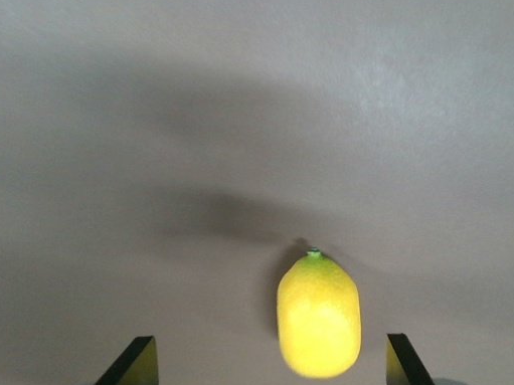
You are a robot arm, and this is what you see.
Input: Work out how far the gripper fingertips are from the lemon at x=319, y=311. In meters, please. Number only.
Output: 0.077
